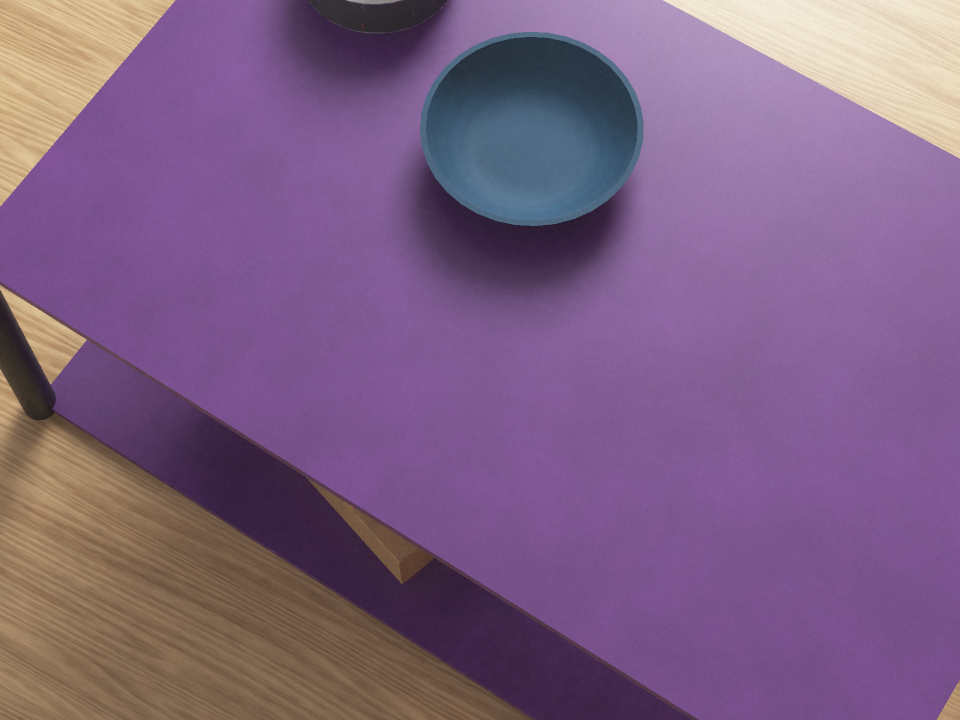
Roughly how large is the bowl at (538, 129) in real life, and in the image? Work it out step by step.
Physical size ≈ 10.9 cm
Endpoints: (420, 129), (643, 129)
Size in pixels = 643 - 420 = 223 px
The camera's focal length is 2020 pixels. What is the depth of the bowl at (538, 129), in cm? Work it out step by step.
Depth = focal length × physical size / size in pixels = 2020 × 10.9 / 223 = 98.7 cm
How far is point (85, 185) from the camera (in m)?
1.005
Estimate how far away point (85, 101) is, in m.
1.244
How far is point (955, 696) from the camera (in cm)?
108.6
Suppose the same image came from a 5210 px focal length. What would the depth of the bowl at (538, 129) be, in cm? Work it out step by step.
Depth = focal length × physical size / size in pixels = 5210 × 10.9 / 223 = 254.7 cm
